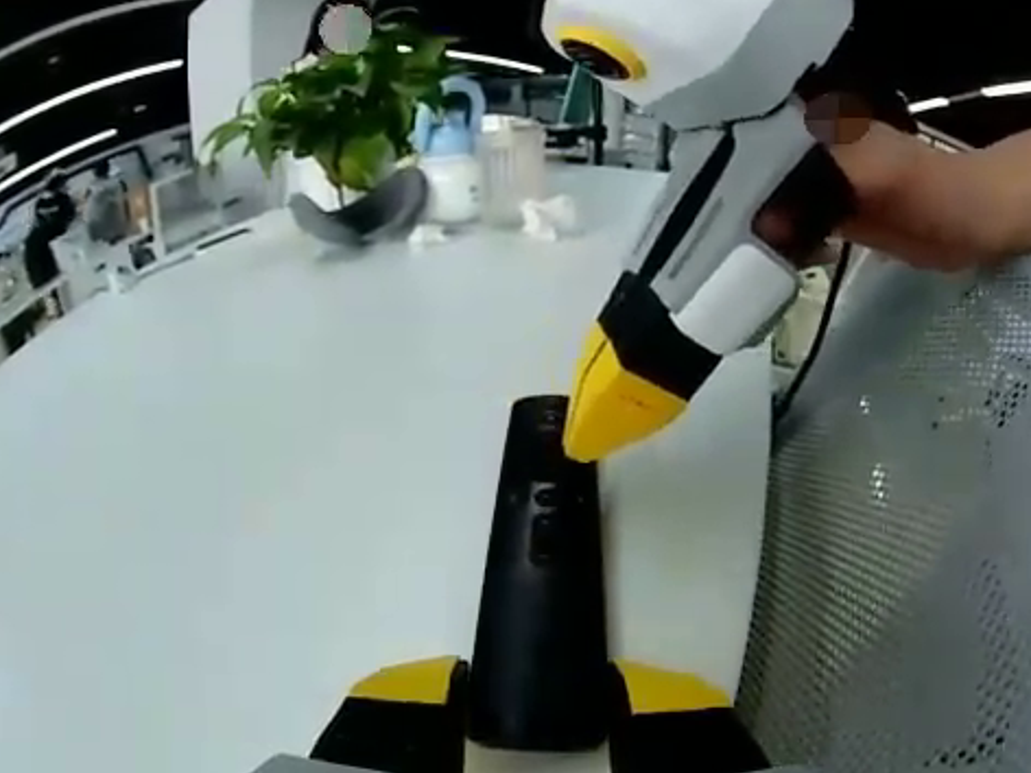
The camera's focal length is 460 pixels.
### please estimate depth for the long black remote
10.4 centimeters

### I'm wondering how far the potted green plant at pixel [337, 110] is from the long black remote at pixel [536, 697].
61.4 centimeters

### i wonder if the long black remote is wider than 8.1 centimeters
no

